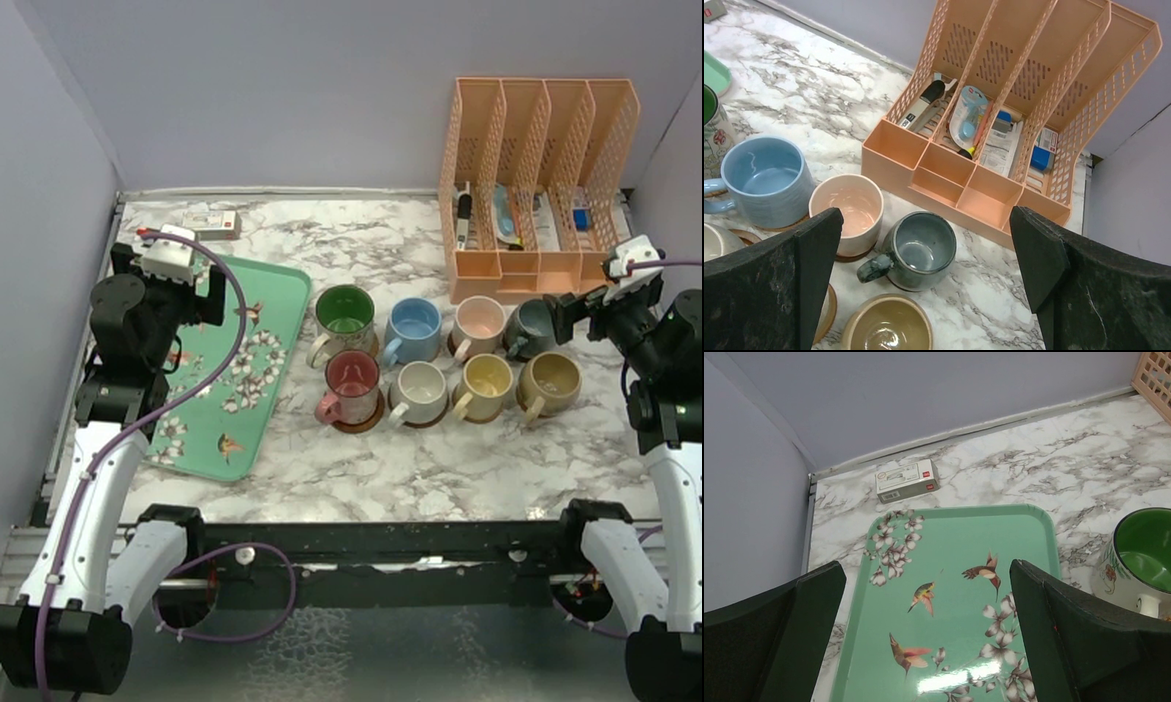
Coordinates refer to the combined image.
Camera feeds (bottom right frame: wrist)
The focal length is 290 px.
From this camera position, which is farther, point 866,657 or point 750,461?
point 750,461

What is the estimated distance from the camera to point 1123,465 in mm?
491

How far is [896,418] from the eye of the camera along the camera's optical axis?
589 mm

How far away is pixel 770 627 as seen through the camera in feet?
0.28

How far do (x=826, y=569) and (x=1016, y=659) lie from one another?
31.8 centimetres

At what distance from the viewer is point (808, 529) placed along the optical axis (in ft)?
1.89

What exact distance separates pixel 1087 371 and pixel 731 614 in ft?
2.24

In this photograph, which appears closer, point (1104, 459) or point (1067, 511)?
point (1067, 511)

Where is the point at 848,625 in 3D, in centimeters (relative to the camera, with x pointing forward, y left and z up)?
(42.8, 13.3, -14.7)

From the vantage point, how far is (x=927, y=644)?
0.40m

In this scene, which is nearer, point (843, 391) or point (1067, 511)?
point (1067, 511)

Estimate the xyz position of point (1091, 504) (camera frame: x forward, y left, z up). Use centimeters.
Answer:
(46.3, -25.0, 3.6)

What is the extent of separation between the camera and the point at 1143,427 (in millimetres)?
524

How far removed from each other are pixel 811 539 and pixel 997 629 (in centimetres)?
37.6

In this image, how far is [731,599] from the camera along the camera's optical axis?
0.38 metres

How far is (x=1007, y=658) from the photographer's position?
1.205 ft

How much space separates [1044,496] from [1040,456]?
9.3 centimetres

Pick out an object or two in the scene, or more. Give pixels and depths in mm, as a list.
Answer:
- green cup (1143, 561): 378 mm
